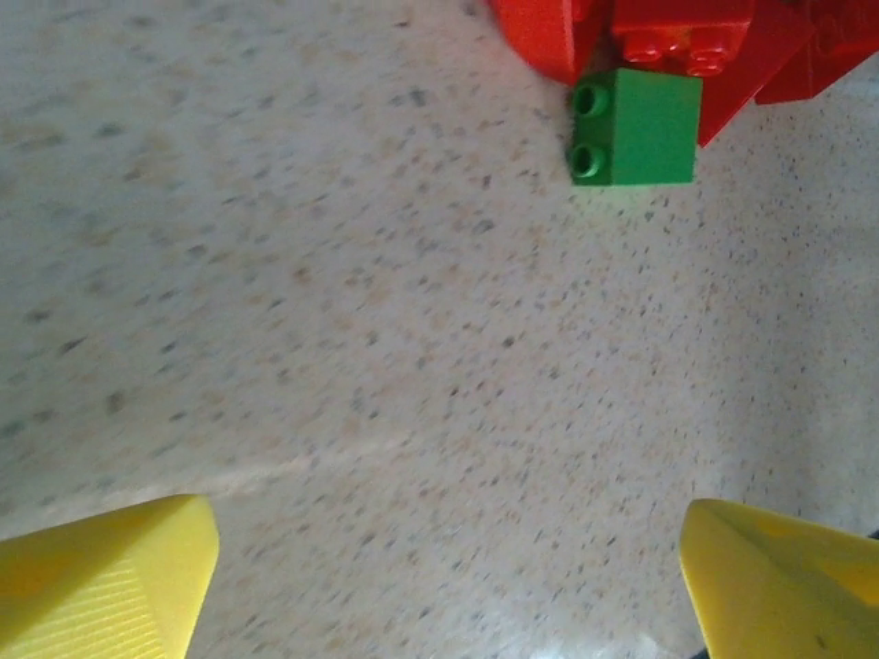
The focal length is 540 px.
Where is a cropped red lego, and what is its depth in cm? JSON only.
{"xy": [691, 37], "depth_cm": 13.4}
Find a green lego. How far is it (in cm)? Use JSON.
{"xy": [636, 117], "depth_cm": 15.0}
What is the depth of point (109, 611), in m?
0.066
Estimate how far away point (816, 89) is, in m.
0.180
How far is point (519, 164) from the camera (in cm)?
15.1
